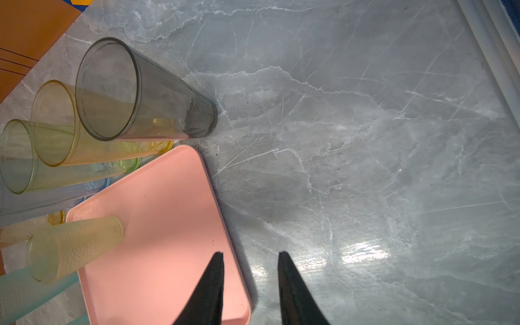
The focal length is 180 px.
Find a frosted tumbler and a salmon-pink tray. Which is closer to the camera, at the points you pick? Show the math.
Frosted tumbler: pixel (136, 103), depth ≈ 14.6 cm
Salmon-pink tray: pixel (139, 282), depth ≈ 34.2 cm
Comparison: 14.6 < 34.2
Answer: frosted tumbler
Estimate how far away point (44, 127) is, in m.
0.206
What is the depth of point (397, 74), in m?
0.201
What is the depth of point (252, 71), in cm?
26.0
